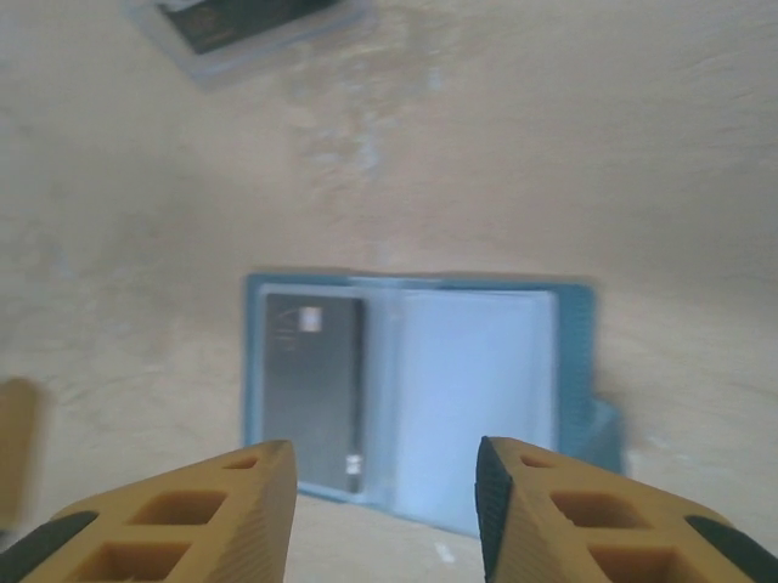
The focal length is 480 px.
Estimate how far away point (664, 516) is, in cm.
6.3
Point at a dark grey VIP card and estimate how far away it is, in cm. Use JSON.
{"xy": [311, 385], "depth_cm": 22.0}
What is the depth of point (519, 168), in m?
0.189
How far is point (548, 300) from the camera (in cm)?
17.9
